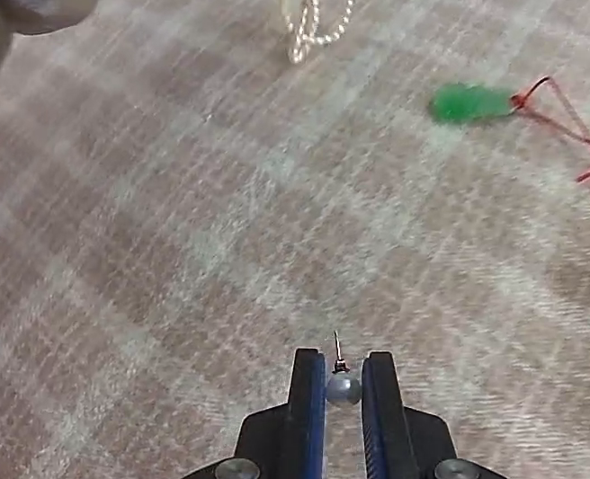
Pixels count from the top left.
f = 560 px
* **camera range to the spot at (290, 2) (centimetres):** 24
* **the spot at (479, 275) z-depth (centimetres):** 16
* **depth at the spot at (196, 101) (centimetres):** 22
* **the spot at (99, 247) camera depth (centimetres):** 20
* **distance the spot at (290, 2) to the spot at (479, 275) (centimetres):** 16
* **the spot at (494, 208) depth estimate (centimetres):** 17
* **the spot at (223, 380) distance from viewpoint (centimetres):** 16
